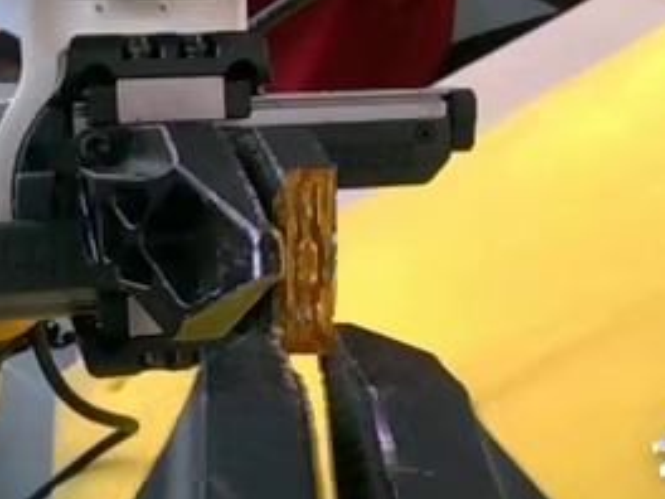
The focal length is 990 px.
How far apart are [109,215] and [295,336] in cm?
7.0

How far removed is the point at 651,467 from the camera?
308 millimetres

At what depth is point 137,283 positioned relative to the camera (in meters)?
0.15

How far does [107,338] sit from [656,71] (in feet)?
1.33

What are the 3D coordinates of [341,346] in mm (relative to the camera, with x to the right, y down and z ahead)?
(1, 9, 94)

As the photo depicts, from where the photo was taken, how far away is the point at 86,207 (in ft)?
0.54

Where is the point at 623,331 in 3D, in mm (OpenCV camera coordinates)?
(101, 29, 362)

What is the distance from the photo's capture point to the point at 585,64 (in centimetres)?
58.1

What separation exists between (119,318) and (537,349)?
235mm

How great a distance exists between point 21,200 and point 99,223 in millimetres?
30

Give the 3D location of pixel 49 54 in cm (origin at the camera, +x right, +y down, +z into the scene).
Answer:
(-5.4, -3.7, 18.8)

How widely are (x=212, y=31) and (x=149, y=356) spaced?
67 millimetres

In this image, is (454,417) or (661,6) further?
(661,6)

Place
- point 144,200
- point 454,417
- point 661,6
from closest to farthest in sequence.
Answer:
point 454,417
point 144,200
point 661,6

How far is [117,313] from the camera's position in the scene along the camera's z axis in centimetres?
16.8

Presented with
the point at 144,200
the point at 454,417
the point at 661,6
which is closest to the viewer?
the point at 454,417

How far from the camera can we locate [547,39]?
0.64 meters

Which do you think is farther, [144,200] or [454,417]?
[144,200]

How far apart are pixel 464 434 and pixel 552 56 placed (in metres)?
0.56

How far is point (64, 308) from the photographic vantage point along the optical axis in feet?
0.57

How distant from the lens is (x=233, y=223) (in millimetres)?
140

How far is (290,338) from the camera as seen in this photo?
0.317ft
